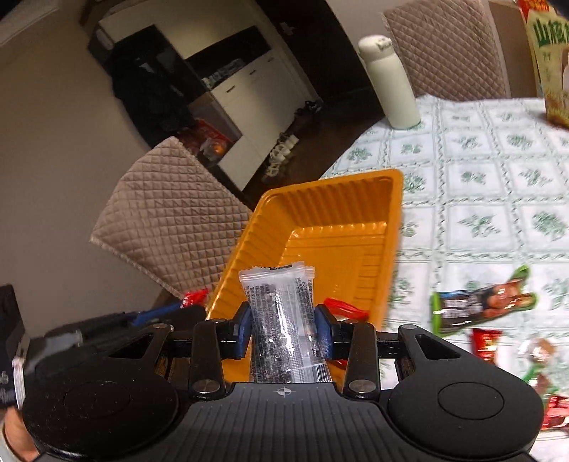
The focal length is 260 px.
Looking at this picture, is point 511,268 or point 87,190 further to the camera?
point 87,190

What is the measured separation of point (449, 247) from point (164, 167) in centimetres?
79.9

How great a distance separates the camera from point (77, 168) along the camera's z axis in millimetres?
1372

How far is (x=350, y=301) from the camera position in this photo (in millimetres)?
292

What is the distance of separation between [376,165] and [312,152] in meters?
1.876

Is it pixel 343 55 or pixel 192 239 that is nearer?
pixel 192 239

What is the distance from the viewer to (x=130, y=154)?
168.6cm

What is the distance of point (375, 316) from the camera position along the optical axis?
7.84 inches

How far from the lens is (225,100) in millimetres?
1933

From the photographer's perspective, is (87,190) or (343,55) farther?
(343,55)

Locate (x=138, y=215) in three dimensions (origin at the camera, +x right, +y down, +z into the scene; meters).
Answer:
(-0.433, -0.092, 0.706)

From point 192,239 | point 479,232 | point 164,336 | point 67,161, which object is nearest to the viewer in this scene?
point 164,336

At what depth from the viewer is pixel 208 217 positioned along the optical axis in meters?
0.870

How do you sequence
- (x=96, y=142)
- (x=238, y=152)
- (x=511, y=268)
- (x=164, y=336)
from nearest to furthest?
(x=164, y=336)
(x=511, y=268)
(x=96, y=142)
(x=238, y=152)

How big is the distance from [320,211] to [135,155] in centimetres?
191.1

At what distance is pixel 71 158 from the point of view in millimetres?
1322

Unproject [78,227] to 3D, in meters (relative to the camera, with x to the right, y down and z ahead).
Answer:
(-1.414, -0.126, 1.419)

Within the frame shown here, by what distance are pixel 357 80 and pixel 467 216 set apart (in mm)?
2870

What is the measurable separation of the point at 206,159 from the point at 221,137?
0.738 feet

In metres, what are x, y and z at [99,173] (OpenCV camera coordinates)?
(-1.314, -0.516, 1.511)

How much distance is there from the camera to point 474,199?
271 millimetres

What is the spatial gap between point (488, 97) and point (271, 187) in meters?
1.704

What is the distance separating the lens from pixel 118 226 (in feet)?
2.158
